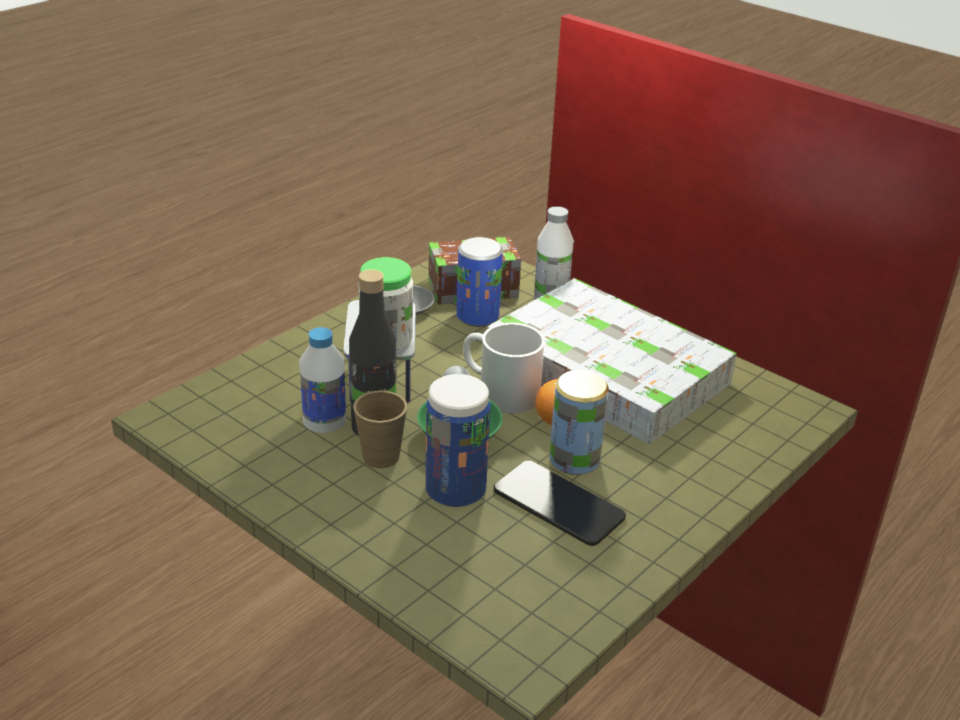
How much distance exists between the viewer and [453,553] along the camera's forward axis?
53.15 inches

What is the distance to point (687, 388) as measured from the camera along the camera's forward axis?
5.096 ft

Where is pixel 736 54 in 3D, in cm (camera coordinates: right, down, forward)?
(119.5, -142.3, 540.0)

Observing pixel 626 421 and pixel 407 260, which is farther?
pixel 407 260

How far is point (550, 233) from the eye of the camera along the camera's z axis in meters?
1.74

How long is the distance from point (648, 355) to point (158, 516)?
1.45 meters

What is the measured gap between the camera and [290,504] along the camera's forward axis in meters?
1.41

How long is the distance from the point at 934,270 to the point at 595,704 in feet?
3.46

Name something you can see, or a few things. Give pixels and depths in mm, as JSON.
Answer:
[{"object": "jar", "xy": [457, 440], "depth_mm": 1353}, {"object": "box", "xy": [627, 356], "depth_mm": 1612}]

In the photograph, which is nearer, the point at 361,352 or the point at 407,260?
the point at 361,352

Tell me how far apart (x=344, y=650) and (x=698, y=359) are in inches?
42.68

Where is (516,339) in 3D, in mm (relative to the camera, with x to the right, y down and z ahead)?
(51, -28, 1610)

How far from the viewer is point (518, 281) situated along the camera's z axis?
1.82 m

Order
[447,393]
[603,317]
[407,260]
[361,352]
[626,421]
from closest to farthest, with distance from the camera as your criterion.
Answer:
[447,393], [361,352], [626,421], [603,317], [407,260]

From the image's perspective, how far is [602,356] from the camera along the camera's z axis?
1.61 metres

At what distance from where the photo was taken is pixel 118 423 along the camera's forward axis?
1.53m

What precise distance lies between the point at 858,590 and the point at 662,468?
2.446 feet

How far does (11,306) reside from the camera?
3.35 metres
